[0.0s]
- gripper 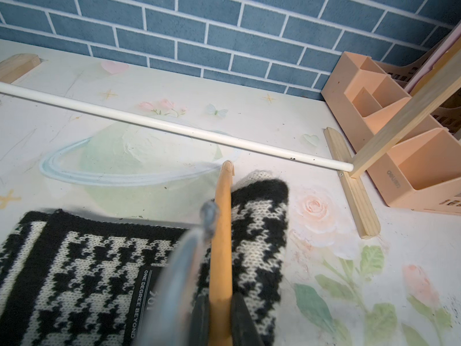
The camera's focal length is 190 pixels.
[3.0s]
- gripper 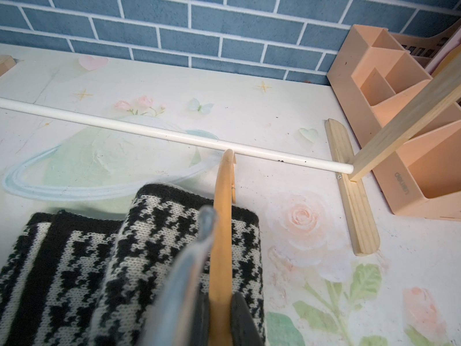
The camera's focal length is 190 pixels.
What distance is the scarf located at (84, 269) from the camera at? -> Around 161 millimeters.
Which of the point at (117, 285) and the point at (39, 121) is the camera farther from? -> Farther: the point at (39, 121)
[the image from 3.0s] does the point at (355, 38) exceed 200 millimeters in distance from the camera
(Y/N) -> Y
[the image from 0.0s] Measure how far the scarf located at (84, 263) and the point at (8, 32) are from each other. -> ~513 millimeters
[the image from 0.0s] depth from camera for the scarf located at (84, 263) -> Roughly 166 millimeters from the viewpoint.
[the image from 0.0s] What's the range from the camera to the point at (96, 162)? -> About 248 millimeters.
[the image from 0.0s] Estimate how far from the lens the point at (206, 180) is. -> I'd estimate 272 millimeters.
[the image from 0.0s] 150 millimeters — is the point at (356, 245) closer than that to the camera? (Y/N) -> N
